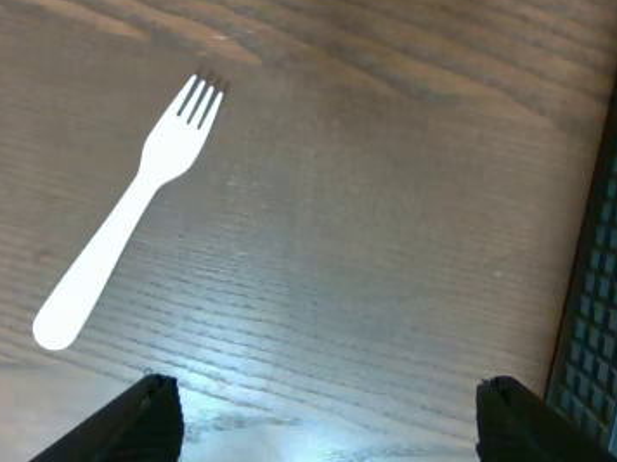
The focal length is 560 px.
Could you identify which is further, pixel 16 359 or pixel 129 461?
pixel 16 359

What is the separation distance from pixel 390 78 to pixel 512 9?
0.07 m

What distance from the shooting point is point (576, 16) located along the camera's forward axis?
0.29 m

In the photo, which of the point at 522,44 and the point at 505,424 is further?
the point at 522,44

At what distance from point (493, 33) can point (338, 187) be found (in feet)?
0.38

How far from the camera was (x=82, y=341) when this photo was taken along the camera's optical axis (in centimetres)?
30.4

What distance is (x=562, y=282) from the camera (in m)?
0.31

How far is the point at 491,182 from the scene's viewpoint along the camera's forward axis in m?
0.30

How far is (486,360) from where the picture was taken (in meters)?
0.31

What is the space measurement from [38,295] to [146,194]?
0.257 ft

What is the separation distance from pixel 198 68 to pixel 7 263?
0.470 feet

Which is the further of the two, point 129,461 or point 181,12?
point 181,12

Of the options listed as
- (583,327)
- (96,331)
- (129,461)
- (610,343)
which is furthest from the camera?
(96,331)

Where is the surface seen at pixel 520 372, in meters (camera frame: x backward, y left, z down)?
(-0.312, -0.118, 0.078)

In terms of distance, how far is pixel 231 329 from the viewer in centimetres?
30.5

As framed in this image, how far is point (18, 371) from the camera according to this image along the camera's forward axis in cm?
30.4

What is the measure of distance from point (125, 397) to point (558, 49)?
292 mm

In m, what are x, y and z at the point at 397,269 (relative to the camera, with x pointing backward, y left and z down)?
(-0.304, -0.048, 0.020)

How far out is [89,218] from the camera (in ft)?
0.97

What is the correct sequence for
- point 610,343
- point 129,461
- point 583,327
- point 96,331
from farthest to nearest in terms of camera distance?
point 96,331
point 583,327
point 610,343
point 129,461

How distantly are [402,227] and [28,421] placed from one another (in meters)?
0.23

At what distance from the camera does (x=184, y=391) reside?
308 millimetres

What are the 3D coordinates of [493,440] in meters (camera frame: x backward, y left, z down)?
(-0.088, -0.029, 0.033)
